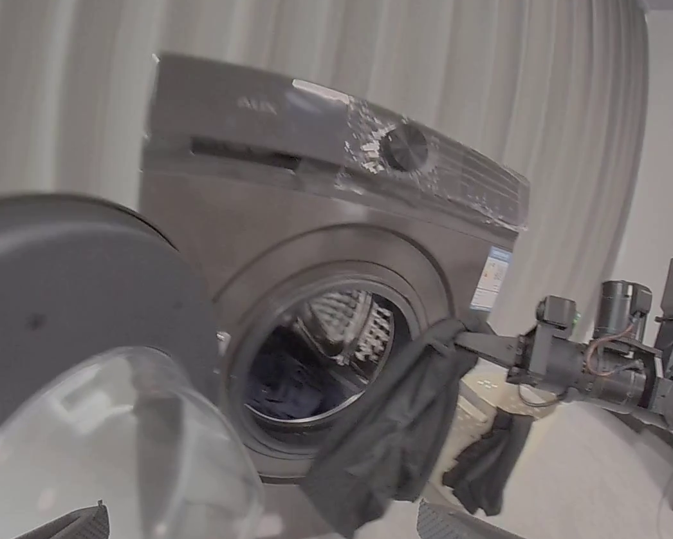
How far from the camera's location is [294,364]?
2.259ft

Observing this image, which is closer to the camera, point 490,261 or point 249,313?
point 249,313

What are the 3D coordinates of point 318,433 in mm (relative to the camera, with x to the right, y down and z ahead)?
(-25, 299, 570)

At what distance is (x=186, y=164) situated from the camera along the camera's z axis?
12.44 inches

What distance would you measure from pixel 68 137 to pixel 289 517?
98.8cm

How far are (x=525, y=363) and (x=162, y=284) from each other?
0.35m

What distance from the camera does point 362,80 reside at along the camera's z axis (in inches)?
37.58

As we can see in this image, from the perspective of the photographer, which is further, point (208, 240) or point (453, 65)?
point (453, 65)

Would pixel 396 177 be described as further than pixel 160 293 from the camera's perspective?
Yes

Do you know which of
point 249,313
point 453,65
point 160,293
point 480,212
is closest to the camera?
point 160,293

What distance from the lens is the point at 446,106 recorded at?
1.11 m

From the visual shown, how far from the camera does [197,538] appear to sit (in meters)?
0.23

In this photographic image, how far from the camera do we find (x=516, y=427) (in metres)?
0.74

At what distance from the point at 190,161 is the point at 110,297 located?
0.709 feet

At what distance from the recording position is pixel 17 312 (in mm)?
86

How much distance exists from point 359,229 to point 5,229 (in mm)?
381

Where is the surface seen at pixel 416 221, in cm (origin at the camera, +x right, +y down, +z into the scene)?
(10.7, -6.5, 46.0)

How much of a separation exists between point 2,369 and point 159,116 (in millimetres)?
278

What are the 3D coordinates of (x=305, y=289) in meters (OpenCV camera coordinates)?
(-0.038, 0.024, 0.420)

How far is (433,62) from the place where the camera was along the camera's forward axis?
3.405 ft

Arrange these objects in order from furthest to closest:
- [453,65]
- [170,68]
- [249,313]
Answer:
1. [453,65]
2. [249,313]
3. [170,68]

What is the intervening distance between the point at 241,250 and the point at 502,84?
1280 millimetres

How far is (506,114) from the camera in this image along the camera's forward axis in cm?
122.6
